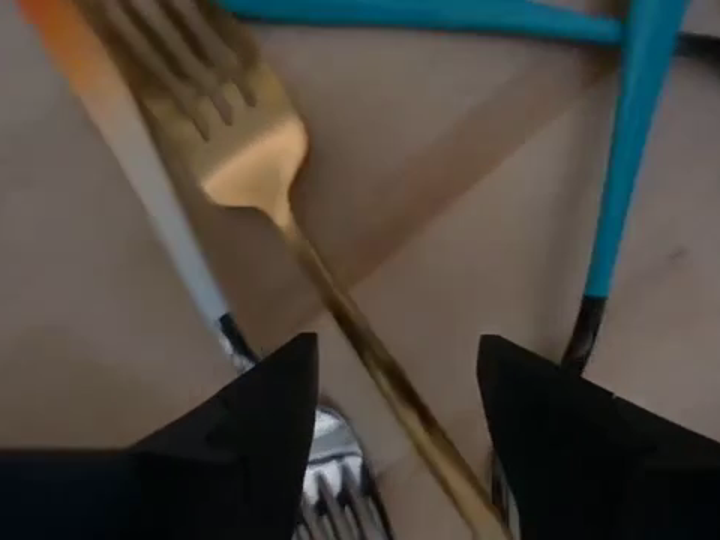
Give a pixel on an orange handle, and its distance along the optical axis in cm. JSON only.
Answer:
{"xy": [72, 30], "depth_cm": 9.5}

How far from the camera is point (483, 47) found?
105 millimetres

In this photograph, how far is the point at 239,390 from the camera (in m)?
0.07

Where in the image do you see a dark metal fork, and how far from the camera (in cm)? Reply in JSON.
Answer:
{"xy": [336, 480], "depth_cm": 13.2}

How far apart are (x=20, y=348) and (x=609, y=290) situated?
0.15 meters

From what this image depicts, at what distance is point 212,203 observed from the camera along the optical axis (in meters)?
0.11

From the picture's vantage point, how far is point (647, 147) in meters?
0.11

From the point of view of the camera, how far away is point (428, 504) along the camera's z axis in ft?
0.46

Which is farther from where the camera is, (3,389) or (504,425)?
(3,389)

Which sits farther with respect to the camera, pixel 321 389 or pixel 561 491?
pixel 321 389

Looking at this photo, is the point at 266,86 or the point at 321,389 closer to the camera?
the point at 266,86

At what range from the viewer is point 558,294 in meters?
0.12

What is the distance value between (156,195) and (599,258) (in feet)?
0.34

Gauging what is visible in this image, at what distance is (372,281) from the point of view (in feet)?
0.39

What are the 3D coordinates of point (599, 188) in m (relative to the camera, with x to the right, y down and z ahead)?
(0.057, -0.020, 0.116)

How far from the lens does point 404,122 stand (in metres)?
0.11

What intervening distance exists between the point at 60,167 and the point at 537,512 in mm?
115

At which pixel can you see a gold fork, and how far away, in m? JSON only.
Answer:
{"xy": [251, 150], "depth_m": 0.101}

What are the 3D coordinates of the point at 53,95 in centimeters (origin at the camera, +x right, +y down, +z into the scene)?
(-6.3, -3.6, 10.0)

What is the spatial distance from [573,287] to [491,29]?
0.07m
